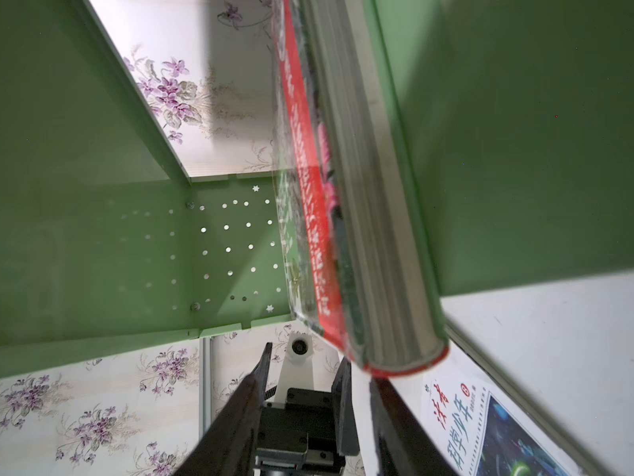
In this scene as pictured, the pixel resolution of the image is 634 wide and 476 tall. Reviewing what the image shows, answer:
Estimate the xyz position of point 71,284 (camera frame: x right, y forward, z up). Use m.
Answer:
(-0.132, 0.140, -0.023)

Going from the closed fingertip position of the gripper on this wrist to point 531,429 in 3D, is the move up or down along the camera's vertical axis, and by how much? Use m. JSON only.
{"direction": "down", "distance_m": 0.075}

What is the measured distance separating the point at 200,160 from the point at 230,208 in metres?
0.111

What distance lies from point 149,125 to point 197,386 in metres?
0.739

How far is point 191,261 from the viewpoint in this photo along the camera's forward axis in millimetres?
344

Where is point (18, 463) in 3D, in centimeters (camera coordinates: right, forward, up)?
(-73.5, 64.0, -51.7)

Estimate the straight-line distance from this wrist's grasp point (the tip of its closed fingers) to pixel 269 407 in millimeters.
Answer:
230

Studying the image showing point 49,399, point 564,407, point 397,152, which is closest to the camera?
point 397,152

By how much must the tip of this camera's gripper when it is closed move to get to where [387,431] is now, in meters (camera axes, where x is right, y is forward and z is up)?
(0.022, -0.023, 0.002)

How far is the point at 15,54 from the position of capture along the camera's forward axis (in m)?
0.124

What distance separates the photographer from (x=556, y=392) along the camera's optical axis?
0.181 meters

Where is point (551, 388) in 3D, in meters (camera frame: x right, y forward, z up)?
(0.158, 0.184, -0.095)

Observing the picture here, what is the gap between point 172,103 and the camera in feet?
1.122

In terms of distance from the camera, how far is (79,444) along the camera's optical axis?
2.205 ft

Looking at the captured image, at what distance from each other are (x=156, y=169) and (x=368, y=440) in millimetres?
366

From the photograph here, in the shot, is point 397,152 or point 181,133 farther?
point 181,133

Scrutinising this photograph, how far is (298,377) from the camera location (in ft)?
1.065

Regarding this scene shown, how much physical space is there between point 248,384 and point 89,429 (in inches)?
36.77

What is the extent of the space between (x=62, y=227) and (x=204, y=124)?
27.4 centimetres

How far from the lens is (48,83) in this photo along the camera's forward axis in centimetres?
14.3

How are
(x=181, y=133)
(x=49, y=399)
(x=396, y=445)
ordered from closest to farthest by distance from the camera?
(x=396, y=445) < (x=181, y=133) < (x=49, y=399)

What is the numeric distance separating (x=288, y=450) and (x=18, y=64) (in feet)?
1.023

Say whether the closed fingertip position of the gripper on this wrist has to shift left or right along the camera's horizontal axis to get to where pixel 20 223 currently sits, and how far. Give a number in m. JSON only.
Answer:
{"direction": "left", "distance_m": 0.129}

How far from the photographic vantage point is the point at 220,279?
0.346 meters

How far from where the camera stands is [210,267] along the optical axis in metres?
0.348

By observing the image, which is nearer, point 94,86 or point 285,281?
point 94,86

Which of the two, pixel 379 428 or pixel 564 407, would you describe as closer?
pixel 379 428
